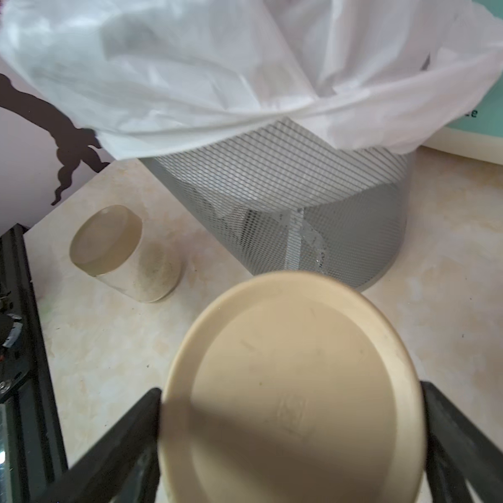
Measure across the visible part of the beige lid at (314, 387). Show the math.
Actual size ≈ 7.6 cm
Edge pixels: (165, 387), (420, 387)
Size in pixels = 420 - 165 = 255 px
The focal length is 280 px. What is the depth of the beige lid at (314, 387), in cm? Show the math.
Depth = focal length × actual size / size in pixels = 280 × 7.6 / 255 = 8.3 cm
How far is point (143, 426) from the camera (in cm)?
8.0
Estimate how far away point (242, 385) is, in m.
0.087
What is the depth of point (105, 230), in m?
0.333
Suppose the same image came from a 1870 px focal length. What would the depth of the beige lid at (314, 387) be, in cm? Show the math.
Depth = focal length × actual size / size in pixels = 1870 × 7.6 / 255 = 55.7 cm
